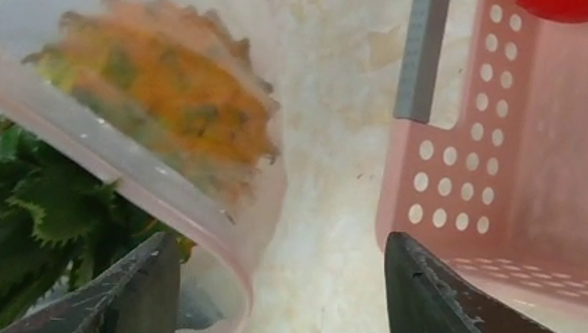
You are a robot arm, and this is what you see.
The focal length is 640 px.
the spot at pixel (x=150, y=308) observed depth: 115 mm.
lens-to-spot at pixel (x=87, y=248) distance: 197 mm.
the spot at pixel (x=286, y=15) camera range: 517 mm.
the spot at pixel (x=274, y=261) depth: 477 mm.
